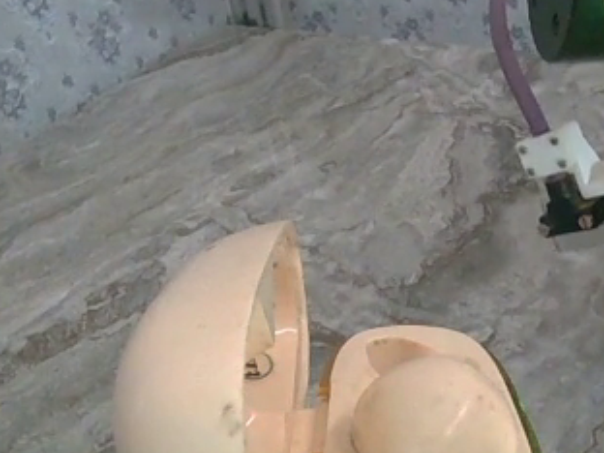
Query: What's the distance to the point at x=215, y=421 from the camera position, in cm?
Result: about 6.6 centimeters
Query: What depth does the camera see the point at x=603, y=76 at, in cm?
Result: about 60.0 centimeters
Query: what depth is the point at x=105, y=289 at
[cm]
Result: about 45.9 centimeters
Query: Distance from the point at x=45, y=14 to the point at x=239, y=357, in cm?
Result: about 67.3 centimeters
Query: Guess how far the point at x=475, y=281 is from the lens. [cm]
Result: about 41.4 centimeters
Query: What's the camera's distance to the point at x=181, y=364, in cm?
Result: about 7.0 centimeters
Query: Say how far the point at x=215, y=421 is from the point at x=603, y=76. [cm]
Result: about 60.7 centimeters
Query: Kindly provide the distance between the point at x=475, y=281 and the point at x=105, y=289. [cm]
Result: about 21.4 centimeters
